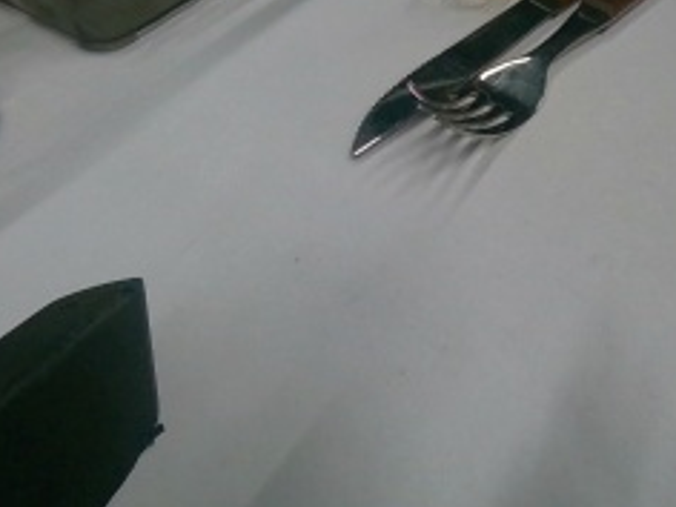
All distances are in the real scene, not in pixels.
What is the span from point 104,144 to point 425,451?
123 mm

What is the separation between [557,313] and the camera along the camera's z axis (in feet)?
0.49

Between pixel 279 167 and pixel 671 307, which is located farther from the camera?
pixel 279 167

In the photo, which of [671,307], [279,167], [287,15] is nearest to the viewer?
[671,307]

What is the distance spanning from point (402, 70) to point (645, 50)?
92mm

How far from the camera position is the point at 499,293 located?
0.501 feet

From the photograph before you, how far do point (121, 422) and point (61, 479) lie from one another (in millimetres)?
11

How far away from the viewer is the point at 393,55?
0.21 m

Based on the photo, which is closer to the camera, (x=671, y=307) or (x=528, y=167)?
(x=671, y=307)

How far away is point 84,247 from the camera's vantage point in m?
0.16

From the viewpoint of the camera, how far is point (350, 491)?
12.4 cm

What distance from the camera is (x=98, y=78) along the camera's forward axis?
0.20m

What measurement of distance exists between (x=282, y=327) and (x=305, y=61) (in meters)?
0.10

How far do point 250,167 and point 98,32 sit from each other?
0.07 meters

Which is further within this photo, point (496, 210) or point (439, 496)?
point (496, 210)

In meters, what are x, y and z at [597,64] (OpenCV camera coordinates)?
(0.091, -0.067, 0.211)

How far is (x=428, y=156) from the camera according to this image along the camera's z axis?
0.597 feet

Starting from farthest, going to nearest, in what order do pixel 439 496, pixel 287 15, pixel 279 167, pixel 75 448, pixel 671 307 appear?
pixel 287 15 > pixel 279 167 > pixel 671 307 > pixel 439 496 > pixel 75 448

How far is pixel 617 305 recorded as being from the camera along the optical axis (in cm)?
15.1

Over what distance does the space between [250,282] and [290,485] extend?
5.1cm

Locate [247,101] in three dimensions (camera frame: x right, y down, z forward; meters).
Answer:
(-0.027, -0.047, 0.195)

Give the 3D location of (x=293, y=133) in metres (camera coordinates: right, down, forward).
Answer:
(-0.013, -0.036, 0.187)

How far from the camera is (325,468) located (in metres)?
0.13
